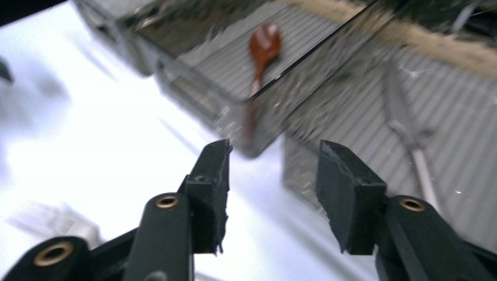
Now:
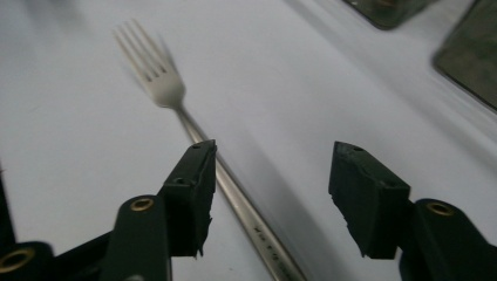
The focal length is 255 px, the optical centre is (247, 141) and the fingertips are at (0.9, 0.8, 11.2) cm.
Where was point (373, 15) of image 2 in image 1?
[242, 149]
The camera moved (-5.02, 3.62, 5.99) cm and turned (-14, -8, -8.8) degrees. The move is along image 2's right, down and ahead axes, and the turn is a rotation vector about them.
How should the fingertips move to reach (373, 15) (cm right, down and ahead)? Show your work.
Match in image 1: (242, 149)
Lens distortion: small
Without the rotation = (242, 149) rotated by (14, 8, 8.8) degrees = (282, 88)
Disparity in x = 282 − 373 = -91 px
Pixels from centre = 282 − 247 = 35 px
Depth = (focal length × move right − pixels from centre × move ahead) / disparity = (255 × (-5.02) − 35 × 5.99) / (-91) = (-1280.1 − 209.65) / (-91) = -1489.75 / (-91) = 16.4 cm
Right of the camera = (x − centre x) × depth / focal length = (373 − 247) × 16.4 / 255 = 8.1 cm
Down from the camera = (y − centre y) × depth / focal length = (15 − 141) × 16.4 / 255 = -8.1 cm
From the fingertips = (right, down, depth) − fingertips = (8.1, -8.1, 16.4) − (0.9, 0.8, 11.2) = (7.2, -8.9, 5.2) cm
Would the fingertips close on that exact spot? no
